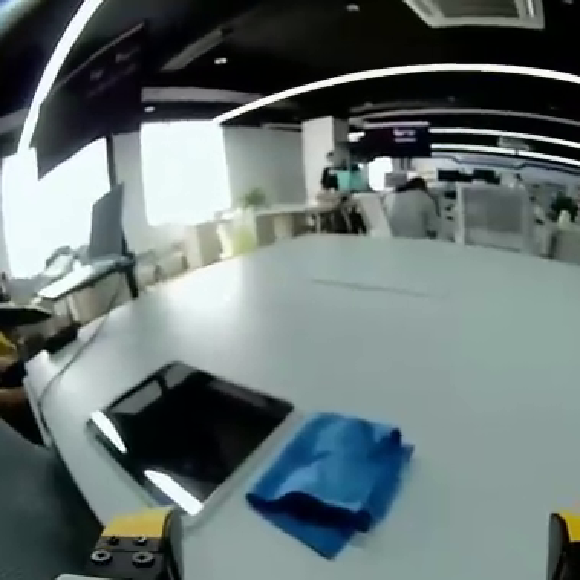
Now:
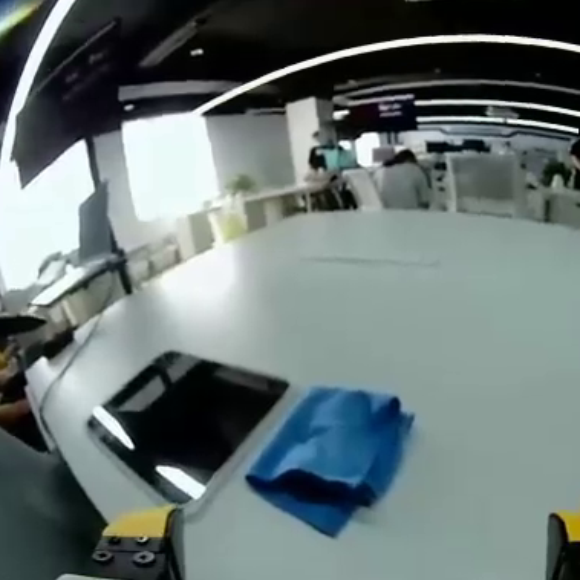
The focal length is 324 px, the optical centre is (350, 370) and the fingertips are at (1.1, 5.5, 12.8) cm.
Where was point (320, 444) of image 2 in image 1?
[321, 469]
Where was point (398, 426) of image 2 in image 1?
[398, 456]
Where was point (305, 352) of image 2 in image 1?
[309, 375]
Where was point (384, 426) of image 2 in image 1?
[385, 455]
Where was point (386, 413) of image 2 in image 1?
[387, 444]
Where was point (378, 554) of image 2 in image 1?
[374, 578]
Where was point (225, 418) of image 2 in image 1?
[223, 430]
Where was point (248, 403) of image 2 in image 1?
[248, 419]
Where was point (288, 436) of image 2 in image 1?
[291, 459]
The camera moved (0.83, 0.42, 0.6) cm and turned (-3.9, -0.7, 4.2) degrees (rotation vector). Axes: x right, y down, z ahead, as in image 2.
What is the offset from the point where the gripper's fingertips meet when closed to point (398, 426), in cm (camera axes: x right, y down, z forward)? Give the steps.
In image 1: (398, 456)
Lens distortion: small
Corrected for the turn = (398, 456) rotated by (3.9, 0.7, -4.2) degrees = (407, 429)
Shift in x = 407 - 398 = 9 px, too small to triangulate
Depth ~ 23.7 cm
Right of the camera = (x - centre x) * depth / focal length = (398 - 350) * 23.7 / 324 = 3.5 cm
Down from the camera = (y - centre y) * depth / focal length = (426 - 370) * 23.7 / 324 = 4.1 cm
Offset = (right, down, depth) - fingertips = (3.5, 4.1, 23.7) - (1.1, 5.5, 12.8) = (2.4, -1.4, 10.9) cm
Between the fingers? no
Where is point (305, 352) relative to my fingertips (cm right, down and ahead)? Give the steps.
In image 1: (309, 375)
Lens distortion: small
Corrected for the turn = (309, 375) rotated by (3.9, 0.7, -4.2) degrees = (313, 356)
Shift in x = 313 - 305 = 8 px, too small to triangulate
Depth ~ 35.8 cm
Right of the camera = (x - centre x) * depth / focal length = (305 - 350) * 35.8 / 324 = -5.0 cm
Down from the camera = (y - centre y) * depth / focal length = (352 - 370) * 35.8 / 324 = -2.0 cm
Offset = (right, down, depth) - fingertips = (-5.0, -2.0, 35.8) - (1.1, 5.5, 12.8) = (-6.1, -7.5, 23.0) cm
Between the fingers? no
